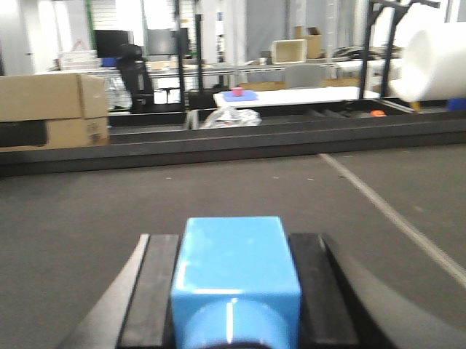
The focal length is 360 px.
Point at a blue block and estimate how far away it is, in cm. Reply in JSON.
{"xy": [237, 290], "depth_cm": 8.2}
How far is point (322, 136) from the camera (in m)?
1.100
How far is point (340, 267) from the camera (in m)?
0.096
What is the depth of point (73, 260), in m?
0.658
